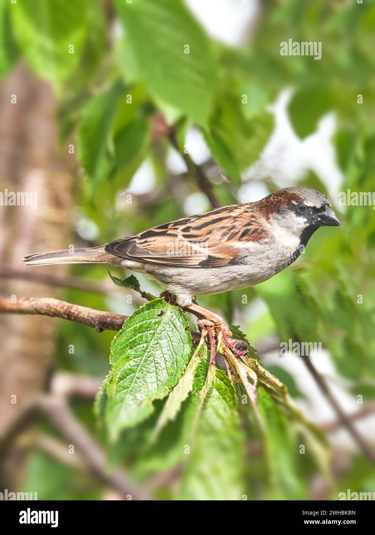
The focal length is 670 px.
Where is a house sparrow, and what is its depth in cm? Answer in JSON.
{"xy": [214, 246], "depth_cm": 34.1}
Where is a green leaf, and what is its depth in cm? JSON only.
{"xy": [145, 362], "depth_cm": 25.6}
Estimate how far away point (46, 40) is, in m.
0.326
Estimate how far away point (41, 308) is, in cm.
30.2
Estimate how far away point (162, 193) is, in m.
0.452
